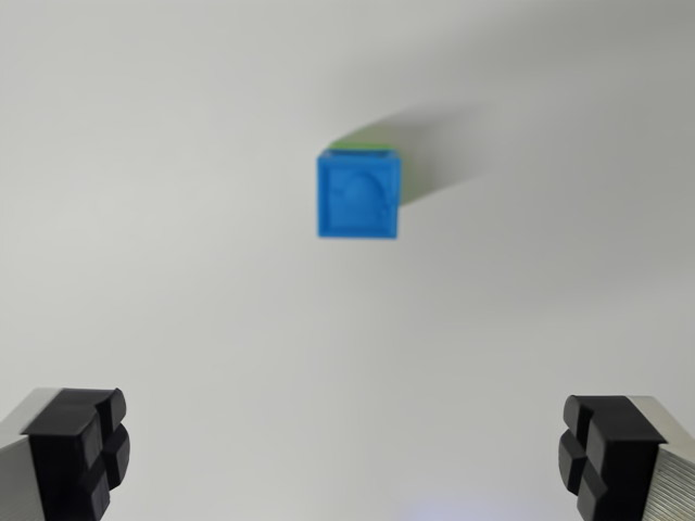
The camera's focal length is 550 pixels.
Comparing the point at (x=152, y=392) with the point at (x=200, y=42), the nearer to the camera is the point at (x=200, y=42).
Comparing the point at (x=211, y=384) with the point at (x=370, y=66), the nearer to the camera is the point at (x=370, y=66).
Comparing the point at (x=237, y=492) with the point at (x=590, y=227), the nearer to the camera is the point at (x=590, y=227).
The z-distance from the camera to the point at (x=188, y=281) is 48.3 cm.
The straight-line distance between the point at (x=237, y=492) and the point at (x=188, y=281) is 22.1 cm.
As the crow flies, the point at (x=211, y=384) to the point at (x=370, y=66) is 31.4 cm.
